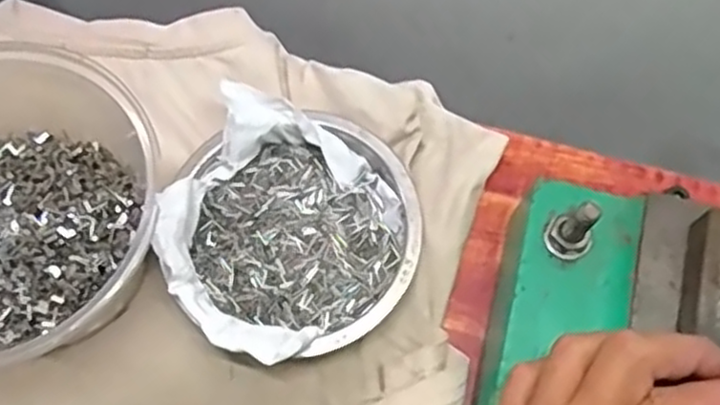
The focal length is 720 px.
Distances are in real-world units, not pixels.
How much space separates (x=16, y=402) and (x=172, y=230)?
10.8 centimetres

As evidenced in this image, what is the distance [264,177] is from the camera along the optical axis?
1.220 feet

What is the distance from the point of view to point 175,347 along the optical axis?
1.119 feet

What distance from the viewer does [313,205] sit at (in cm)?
36.6

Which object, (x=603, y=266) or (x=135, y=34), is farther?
(x=135, y=34)

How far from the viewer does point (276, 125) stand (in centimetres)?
36.3

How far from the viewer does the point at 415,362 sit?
331 millimetres

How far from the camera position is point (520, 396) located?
27.3 centimetres

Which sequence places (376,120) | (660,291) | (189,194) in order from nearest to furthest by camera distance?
(660,291) → (189,194) → (376,120)

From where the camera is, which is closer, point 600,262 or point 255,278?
point 600,262

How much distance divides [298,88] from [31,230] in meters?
0.15

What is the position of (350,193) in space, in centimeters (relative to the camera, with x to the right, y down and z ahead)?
(-0.5, -0.5, 37.1)

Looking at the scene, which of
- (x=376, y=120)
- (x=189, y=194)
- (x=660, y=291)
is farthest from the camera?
(x=376, y=120)

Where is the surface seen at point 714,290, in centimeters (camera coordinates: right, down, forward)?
(13.8, 3.4, 28.0)

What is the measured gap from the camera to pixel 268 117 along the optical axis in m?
0.36

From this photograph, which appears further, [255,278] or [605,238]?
[255,278]

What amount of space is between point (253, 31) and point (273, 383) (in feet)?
0.63

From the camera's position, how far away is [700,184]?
392mm

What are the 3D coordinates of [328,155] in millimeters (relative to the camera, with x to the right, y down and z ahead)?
(-16, -24, 369)

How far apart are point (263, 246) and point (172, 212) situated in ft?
0.17

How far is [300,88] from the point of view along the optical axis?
394 mm

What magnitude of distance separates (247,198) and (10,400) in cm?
14.5
